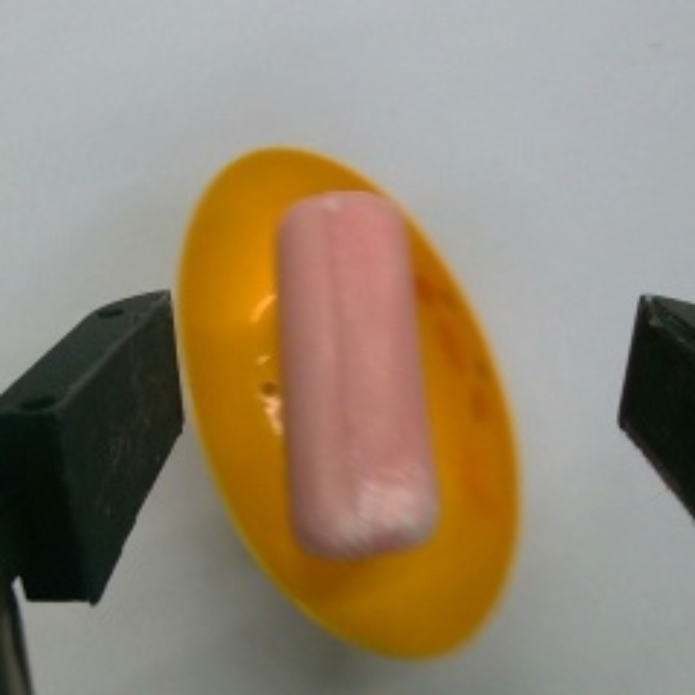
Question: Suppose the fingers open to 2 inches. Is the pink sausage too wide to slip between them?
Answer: no

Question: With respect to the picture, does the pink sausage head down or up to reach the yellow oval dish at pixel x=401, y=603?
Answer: down

